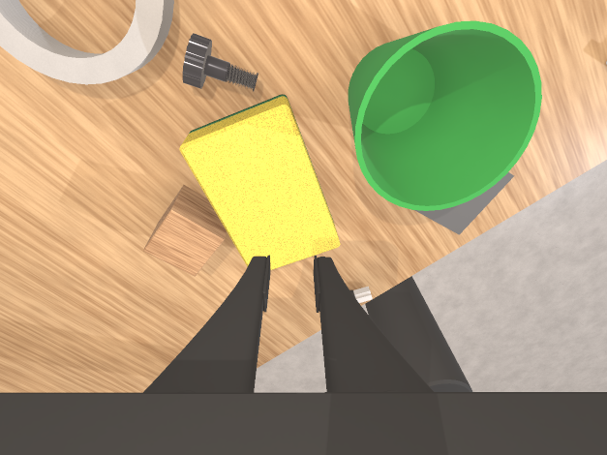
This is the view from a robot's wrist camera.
farther target (the bolt @ <211, 66>, the cube @ <187, 232>): The cube
pixel <120, 280> or the sponge @ <262, 183> farther away: Pixel <120, 280>
nearer to lens (pixel <236, 45> / pixel <152, 358>): Pixel <236, 45>
